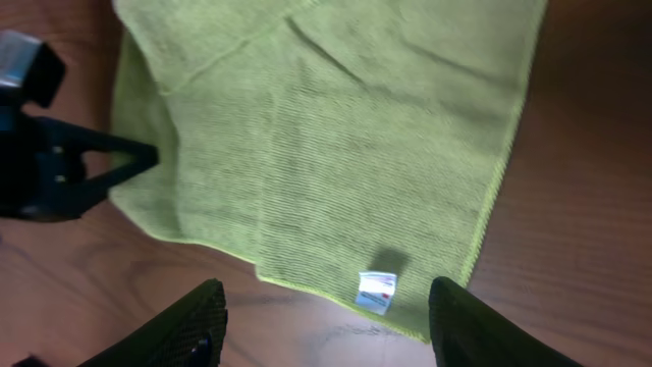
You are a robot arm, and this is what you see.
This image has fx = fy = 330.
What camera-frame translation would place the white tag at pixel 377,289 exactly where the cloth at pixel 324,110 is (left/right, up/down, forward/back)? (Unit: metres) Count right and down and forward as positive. (-0.033, -0.113, 0.007)
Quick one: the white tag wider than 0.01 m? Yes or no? yes
